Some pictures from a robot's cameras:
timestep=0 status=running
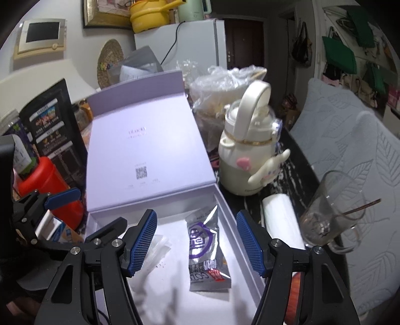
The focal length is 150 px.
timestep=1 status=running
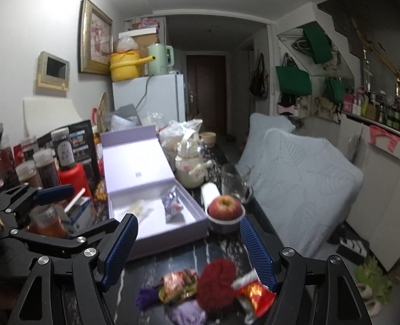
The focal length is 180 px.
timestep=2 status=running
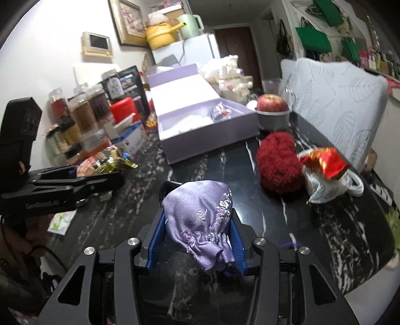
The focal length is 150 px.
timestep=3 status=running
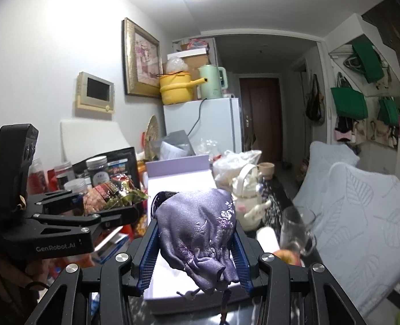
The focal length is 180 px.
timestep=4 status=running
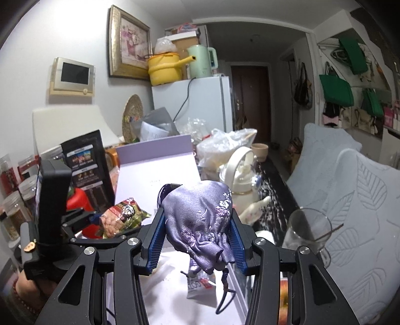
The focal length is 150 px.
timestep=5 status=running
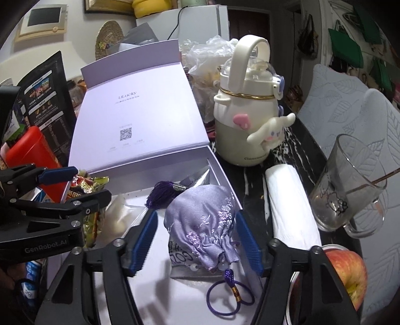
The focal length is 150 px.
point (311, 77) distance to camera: 124.3 centimetres
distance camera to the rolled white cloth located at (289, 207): 15.4 centimetres
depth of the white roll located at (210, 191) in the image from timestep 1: 53.7 centimetres
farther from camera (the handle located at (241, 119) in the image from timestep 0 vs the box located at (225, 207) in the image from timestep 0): the box
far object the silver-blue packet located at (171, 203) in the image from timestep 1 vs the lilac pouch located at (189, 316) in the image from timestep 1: the silver-blue packet
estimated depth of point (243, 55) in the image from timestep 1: 290.9 centimetres
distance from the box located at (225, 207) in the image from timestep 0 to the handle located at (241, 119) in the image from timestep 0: 12.2 centimetres
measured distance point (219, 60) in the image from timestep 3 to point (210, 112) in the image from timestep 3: 109.5 centimetres
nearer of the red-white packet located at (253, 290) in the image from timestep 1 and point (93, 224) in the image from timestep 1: the red-white packet located at (253, 290) in the image from timestep 1
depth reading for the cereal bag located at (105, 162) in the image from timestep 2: 14.9 centimetres
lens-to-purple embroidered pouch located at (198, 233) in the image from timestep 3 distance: 8.4 centimetres
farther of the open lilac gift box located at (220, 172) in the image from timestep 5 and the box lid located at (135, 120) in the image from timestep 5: the box lid
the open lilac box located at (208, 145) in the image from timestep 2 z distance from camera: 32.0 centimetres
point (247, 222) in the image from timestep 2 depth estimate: 17.5 centimetres
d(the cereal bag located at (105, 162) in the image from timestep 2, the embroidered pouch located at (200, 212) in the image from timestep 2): 12.1 centimetres
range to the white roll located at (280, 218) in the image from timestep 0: 20.7 centimetres
